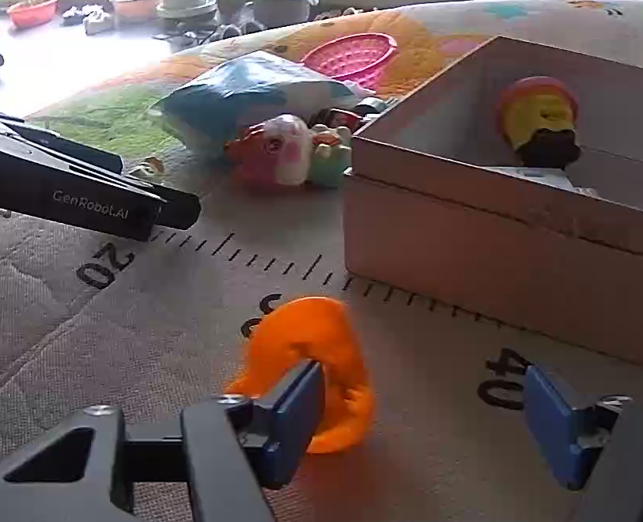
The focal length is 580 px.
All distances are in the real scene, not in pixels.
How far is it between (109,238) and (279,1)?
7.528 ft

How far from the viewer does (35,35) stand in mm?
2793

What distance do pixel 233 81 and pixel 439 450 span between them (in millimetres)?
261

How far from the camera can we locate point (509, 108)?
0.342 meters

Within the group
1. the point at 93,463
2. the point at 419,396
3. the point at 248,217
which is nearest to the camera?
the point at 93,463

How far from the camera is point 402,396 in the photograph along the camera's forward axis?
0.720 feet

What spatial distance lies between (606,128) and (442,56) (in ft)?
0.575

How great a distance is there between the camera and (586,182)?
33.1 cm

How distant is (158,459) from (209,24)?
2.708m

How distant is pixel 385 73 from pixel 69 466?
44.2 centimetres

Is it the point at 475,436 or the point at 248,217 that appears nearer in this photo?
the point at 475,436

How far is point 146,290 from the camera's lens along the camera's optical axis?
0.276m

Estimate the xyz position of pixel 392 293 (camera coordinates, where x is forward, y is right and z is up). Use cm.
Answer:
(26.9, 3.2, -1.5)

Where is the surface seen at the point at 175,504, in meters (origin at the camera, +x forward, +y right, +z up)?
(0.171, -0.048, -0.076)

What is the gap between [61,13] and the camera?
10.242ft

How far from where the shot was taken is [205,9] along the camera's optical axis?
2.574 metres

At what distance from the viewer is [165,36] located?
250.7 cm

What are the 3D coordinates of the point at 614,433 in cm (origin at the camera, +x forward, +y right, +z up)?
(8.1, 4.4, -2.8)

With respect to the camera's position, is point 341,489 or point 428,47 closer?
point 341,489

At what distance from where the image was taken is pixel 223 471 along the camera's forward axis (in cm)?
7.8

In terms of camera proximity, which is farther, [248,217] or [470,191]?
[248,217]

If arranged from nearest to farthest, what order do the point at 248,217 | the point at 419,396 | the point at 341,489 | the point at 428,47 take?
the point at 341,489
the point at 419,396
the point at 248,217
the point at 428,47

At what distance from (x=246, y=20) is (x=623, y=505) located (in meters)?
2.566
